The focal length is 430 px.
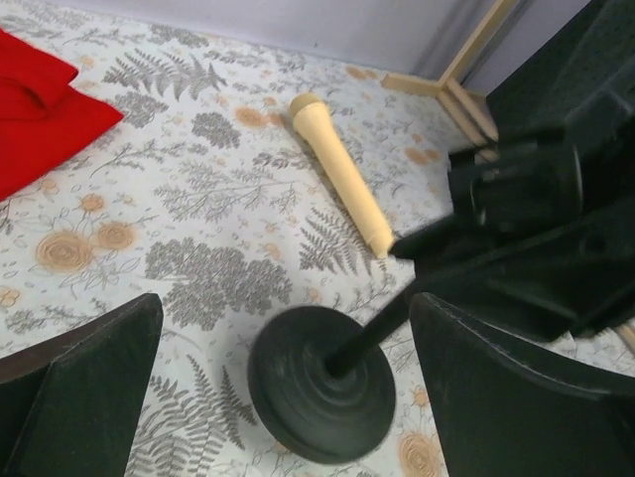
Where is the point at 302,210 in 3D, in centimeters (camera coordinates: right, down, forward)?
(-1.8, -3.1, 46.7)

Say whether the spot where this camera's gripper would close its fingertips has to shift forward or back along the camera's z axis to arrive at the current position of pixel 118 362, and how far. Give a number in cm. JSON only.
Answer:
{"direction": "back", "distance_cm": 4.2}

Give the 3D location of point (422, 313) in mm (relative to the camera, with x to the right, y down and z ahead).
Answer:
(34, 24, 140)

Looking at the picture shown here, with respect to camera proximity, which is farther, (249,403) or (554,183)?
(249,403)

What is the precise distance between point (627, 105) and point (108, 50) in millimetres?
514

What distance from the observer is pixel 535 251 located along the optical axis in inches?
7.29

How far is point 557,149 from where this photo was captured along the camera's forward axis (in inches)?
7.40

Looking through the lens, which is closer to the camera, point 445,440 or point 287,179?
point 445,440

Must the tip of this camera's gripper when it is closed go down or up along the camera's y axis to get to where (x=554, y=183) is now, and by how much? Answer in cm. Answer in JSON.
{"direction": "up", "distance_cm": 4.3}

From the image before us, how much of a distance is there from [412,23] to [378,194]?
0.425 m

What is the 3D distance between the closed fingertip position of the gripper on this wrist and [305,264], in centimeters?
27.1

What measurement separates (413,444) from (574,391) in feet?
1.061

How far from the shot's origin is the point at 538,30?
2.596 feet

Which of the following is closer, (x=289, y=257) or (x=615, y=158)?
(x=615, y=158)

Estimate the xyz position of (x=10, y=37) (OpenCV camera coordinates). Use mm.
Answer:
(-298, -195, 395)

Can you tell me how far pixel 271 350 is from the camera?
11.23 inches

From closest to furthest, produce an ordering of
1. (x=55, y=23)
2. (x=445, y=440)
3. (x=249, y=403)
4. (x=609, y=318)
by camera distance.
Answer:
(x=445, y=440)
(x=609, y=318)
(x=249, y=403)
(x=55, y=23)

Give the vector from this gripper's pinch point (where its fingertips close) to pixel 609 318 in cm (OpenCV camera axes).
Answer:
(14.4, 1.6, 5.3)

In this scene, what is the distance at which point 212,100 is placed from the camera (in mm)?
519

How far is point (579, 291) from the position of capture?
19.3cm

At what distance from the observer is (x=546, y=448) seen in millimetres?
74

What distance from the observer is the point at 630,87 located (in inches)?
16.63

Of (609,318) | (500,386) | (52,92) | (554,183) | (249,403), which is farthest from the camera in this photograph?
(52,92)

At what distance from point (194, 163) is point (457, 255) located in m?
0.312

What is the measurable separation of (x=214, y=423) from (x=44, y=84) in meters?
0.332

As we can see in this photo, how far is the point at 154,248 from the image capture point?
356 mm

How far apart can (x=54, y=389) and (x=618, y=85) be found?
0.540 metres
